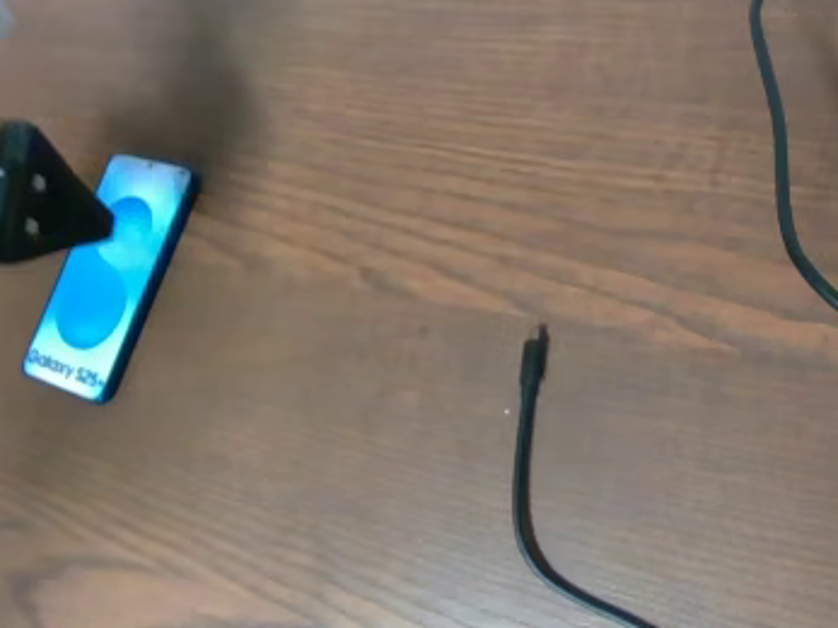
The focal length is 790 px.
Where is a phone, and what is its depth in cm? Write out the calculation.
Pixel: (109, 276)
Opposite edges: (63, 390), (158, 162)
Size in pixels = √((158 − 63)² + (390 − 162)²) = 247 px
Actual size ≈ 15.3 cm
Depth = focal length × actual size ÷ size in pixels = 790 × 15.3 ÷ 247 = 48.9 cm
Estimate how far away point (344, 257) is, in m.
0.45
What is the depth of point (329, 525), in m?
0.41
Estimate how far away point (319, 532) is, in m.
0.41
